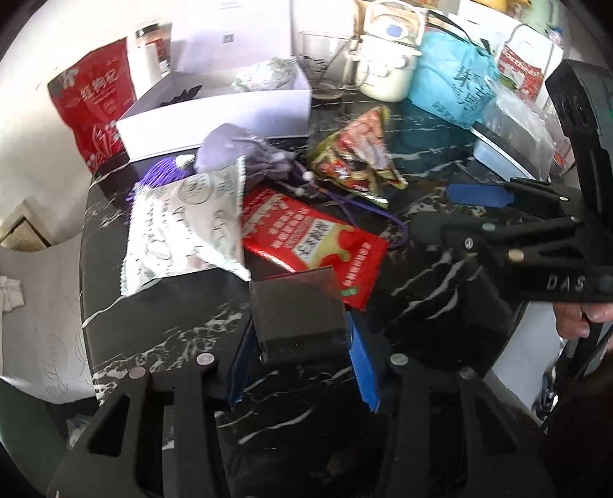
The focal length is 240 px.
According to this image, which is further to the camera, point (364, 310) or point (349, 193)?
point (349, 193)

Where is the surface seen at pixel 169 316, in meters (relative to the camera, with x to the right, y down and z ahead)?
(-0.090, 0.045, 0.134)

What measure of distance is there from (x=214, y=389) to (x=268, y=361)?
2.8cm

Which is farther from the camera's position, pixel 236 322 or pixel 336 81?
pixel 336 81

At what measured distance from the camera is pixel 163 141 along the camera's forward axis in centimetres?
21.5

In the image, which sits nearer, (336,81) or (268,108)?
(268,108)

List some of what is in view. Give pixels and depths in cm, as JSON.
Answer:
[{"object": "white patterned packet", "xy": [186, 223], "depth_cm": 11.5}, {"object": "grey-purple pouch", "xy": [236, 153], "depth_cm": 15.7}, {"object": "red sachet", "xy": [309, 242], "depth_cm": 16.0}, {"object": "small dark translucent case", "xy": [298, 308], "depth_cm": 9.5}]

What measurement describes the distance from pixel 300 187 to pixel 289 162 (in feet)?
0.081

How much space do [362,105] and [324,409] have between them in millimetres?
392

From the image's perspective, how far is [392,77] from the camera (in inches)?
11.51

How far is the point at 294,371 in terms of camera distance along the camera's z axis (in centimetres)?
12.4

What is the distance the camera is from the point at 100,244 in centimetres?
15.9

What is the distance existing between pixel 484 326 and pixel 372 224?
5.03 inches

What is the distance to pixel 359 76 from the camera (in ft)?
1.051

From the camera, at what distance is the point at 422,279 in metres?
0.163

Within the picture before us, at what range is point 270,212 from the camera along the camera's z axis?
6.78 inches

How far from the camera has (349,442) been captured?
10.1cm

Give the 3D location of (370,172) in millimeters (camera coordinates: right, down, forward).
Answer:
(50, -59, 175)
